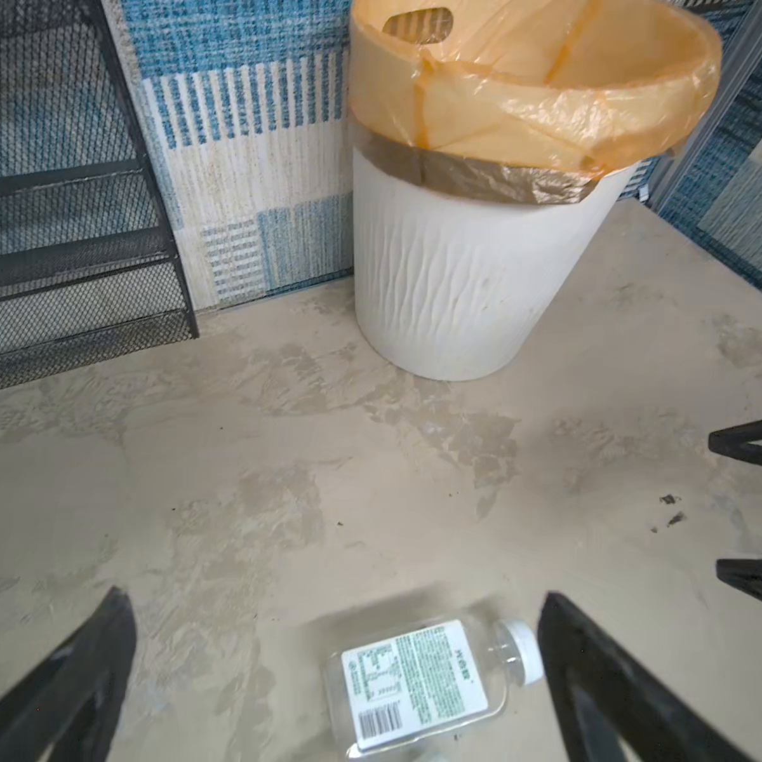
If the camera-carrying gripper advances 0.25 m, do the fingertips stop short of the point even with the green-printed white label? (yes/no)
no

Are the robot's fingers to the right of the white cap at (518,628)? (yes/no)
no

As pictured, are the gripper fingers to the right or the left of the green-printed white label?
left

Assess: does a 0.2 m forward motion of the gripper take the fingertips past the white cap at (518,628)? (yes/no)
yes

